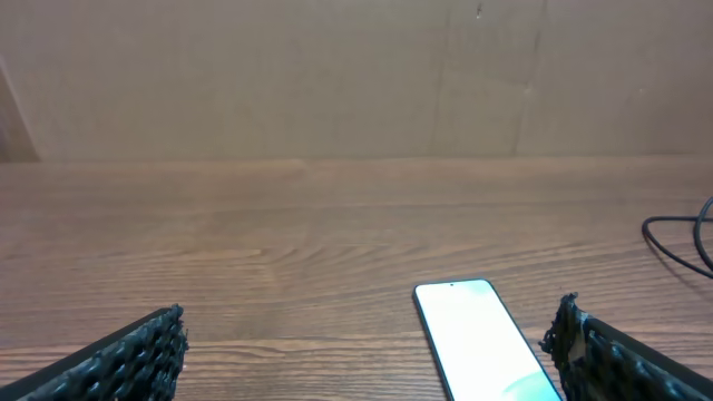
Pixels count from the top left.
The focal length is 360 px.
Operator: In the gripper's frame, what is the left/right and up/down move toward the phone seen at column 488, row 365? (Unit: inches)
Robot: It's 3.8in to the right and 6.0in down.
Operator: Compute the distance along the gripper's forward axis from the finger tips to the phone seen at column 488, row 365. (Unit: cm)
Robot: Roughly 11.4cm ahead of the tips.
